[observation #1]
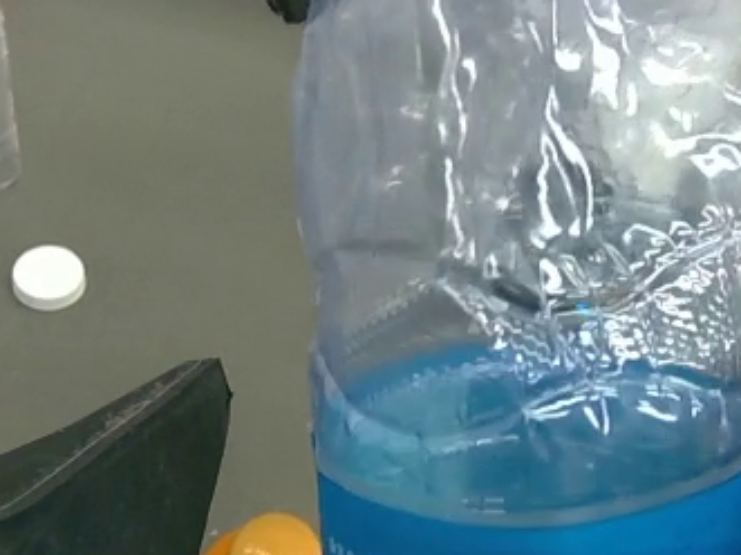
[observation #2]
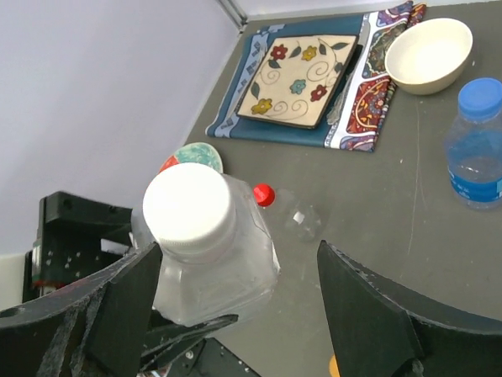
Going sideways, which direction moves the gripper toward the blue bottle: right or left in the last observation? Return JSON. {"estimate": "right"}
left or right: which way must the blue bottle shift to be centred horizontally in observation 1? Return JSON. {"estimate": "left"}
